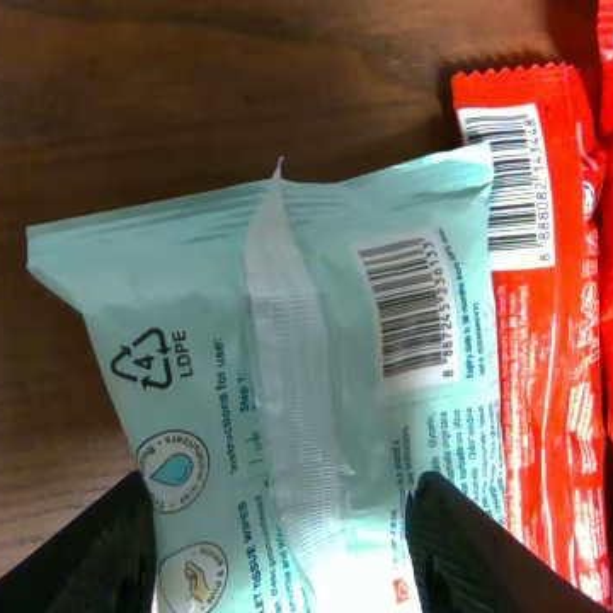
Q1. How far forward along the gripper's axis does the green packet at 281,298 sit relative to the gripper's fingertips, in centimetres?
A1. 1.2cm

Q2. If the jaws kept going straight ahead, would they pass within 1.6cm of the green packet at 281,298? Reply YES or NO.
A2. NO

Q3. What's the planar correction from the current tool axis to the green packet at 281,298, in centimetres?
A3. right by 0.1cm, then up by 3.3cm

